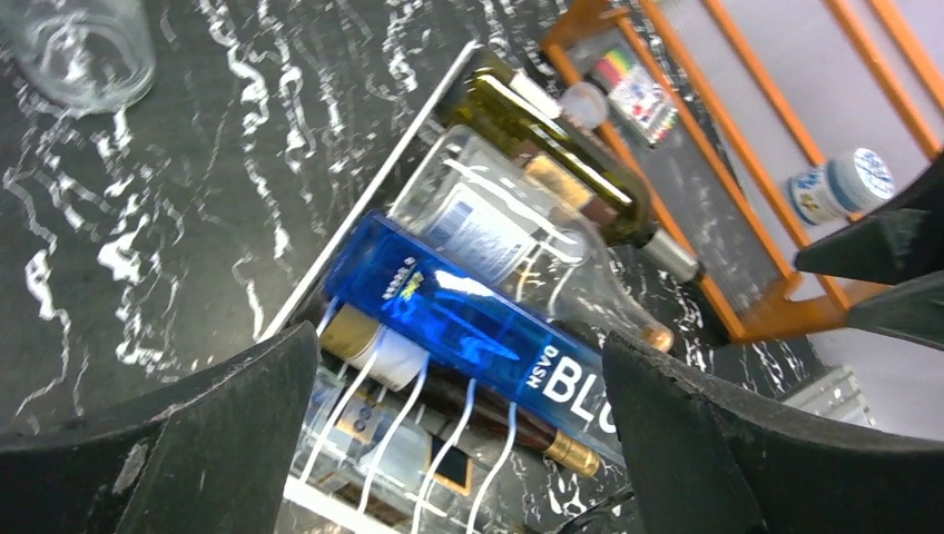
Q1. Sideways direction to move the gripper away from the blue bottle near 479,323? Return JSON.
A1. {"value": "left"}

Q2. Quick check: is the hand left or right of the green wine bottle near 557,167 in the frame? Return JSON.
A2. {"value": "left"}

Q3. The blue bottle near 479,323 remains still. In the picture, must the green wine bottle near 557,167 travel down or up to get to it? Return JSON.
A3. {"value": "down"}

